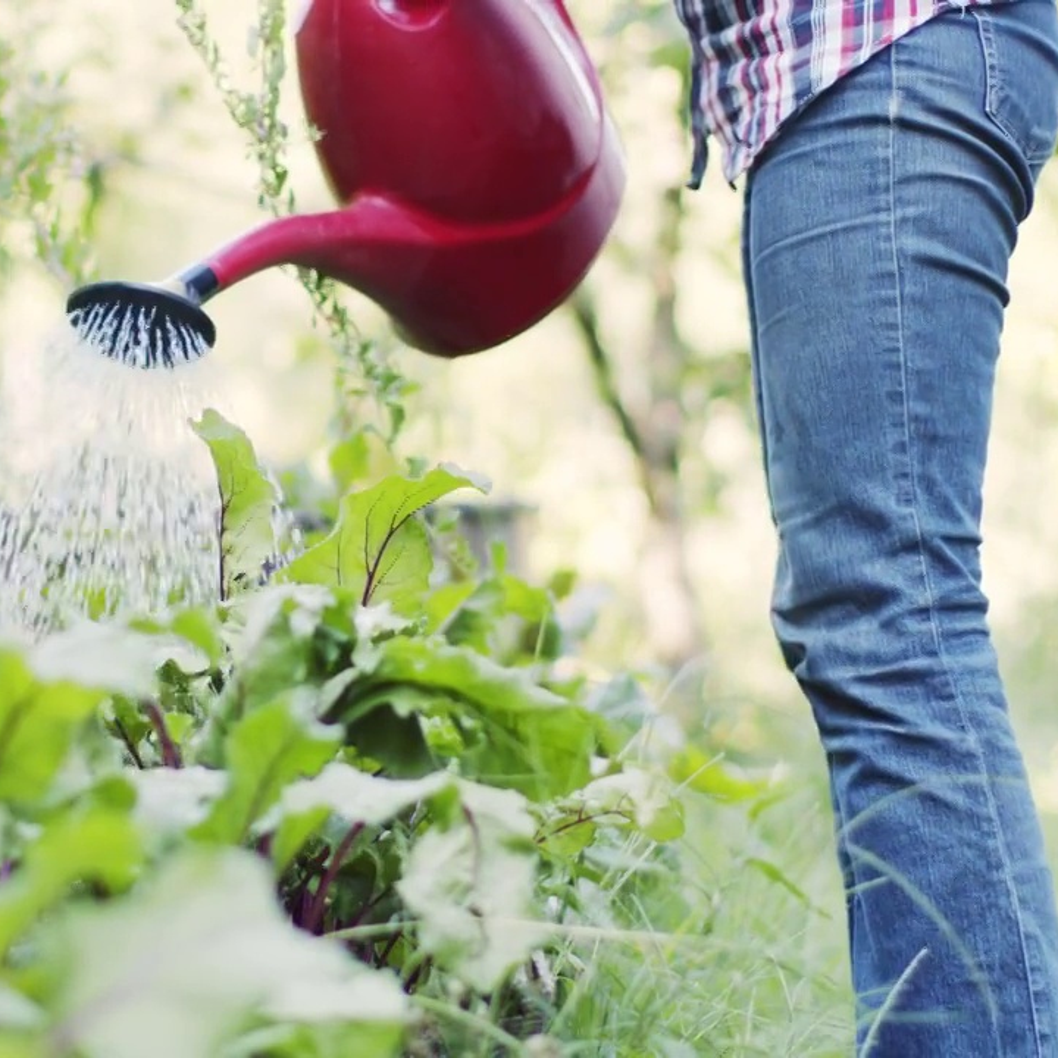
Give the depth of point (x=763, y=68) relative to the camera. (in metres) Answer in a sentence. In camera coordinates, point (x=763, y=68) has a depth of 1.62 m.
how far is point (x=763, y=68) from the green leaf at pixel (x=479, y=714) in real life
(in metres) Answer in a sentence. Between the green leaf at pixel (x=479, y=714) and point (x=763, y=68), the distance is 0.56 m.
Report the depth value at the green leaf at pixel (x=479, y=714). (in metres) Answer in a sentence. The depth of the green leaf at pixel (x=479, y=714) is 1.49 m.
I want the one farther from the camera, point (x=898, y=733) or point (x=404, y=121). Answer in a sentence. Between point (x=898, y=733) and point (x=404, y=121), the more distant from the lens is point (x=404, y=121).
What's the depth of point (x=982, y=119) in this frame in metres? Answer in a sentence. From the lens, point (x=982, y=119) is about 1.56 m away.
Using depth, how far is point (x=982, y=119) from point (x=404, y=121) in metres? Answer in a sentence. The straight-line distance between point (x=982, y=119) and point (x=404, y=121) is 0.50 m.
